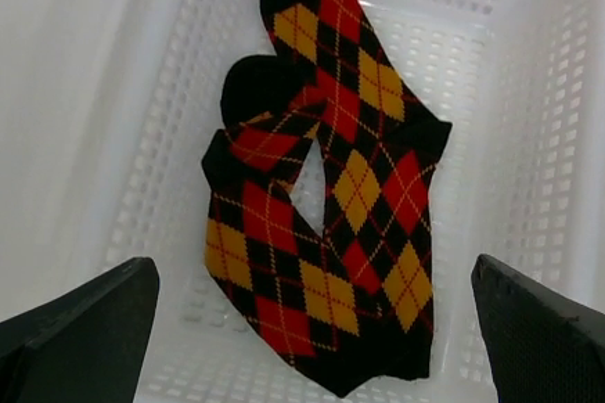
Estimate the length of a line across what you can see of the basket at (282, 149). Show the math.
Physical size ~ 26.5 cm
Endpoints: (112, 115), (600, 214)
Size in the image = sqrt((600 - 112)**2 + (214 - 115)**2) = 498 px
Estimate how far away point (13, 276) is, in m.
0.366
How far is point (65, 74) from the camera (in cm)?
40.0
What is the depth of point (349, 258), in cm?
36.8
